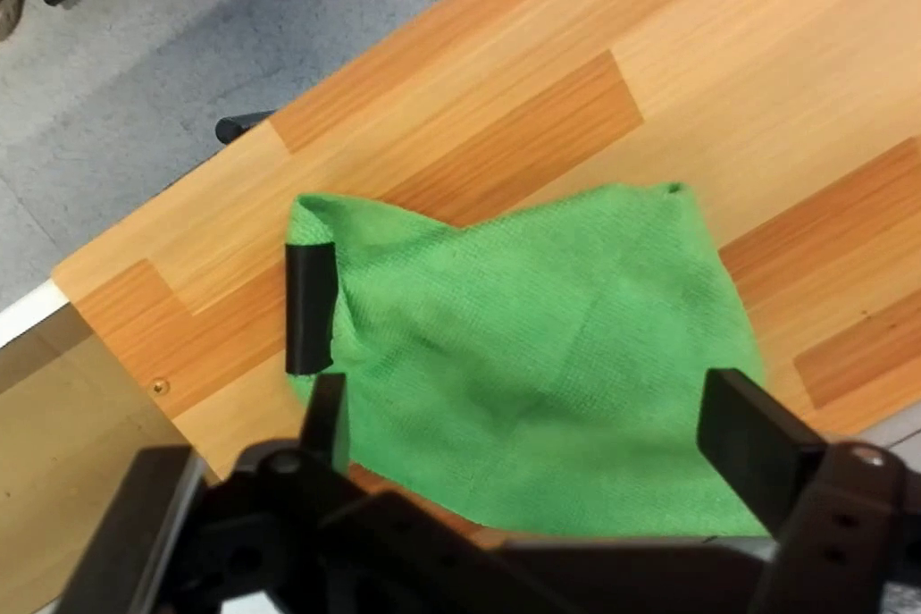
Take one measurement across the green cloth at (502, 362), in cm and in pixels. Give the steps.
Physical size ≈ 15.0 cm
Opposite edges: (333, 365), (759, 358)
Size in pixels = √((759 − 333)² + (365 − 358)²) = 426 px
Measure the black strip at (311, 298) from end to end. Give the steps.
Physical size ≈ 4.9 cm
Opposite edges: (311, 245), (311, 374)
Size in pixels = 374 − 245 = 129 px
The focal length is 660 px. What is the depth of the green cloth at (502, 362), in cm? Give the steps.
Depth = focal length × physical size / size in pixels = 660 × 15.0 / 426 = 23.2 cm
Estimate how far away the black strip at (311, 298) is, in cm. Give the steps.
Depth = focal length × physical size / size in pixels = 660 × 4.9 / 129 = 25.1 cm
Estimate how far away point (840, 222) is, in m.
0.237
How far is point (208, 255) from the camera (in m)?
0.258
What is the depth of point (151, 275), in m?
0.260
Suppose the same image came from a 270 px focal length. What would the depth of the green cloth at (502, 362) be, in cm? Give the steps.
Depth = focal length × physical size / size in pixels = 270 × 15.0 / 426 = 9.5 cm
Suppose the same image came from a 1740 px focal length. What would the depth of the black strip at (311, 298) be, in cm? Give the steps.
Depth = focal length × physical size / size in pixels = 1740 × 4.9 / 129 = 66.1 cm
